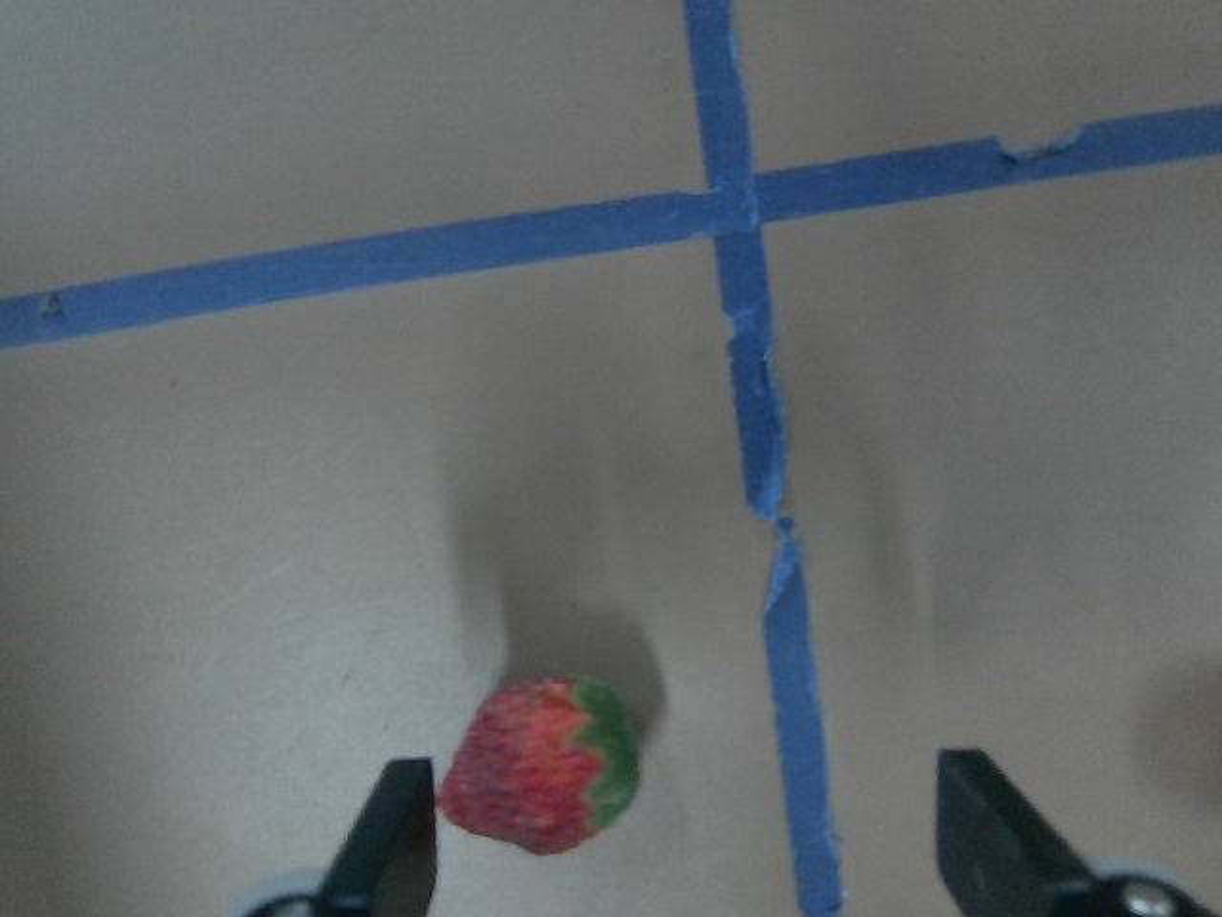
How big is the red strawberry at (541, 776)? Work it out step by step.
Real span ≈ 3.1 cm
Edges: (520, 846), (574, 676)
Span in the image = √((574 − 520)² + (846 − 676)²) = 178 px
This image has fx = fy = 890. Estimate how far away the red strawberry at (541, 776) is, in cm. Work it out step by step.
Distance from the camera = focal length × real span ÷ span in the image = 890 × 3.1 ÷ 178 = 15.5 cm
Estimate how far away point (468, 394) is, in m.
0.18
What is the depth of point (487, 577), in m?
0.18
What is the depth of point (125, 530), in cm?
18.2
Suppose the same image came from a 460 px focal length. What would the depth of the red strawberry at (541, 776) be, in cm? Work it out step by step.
Distance from the camera = focal length × real span ÷ span in the image = 460 × 3.1 ÷ 178 = 8.0 cm
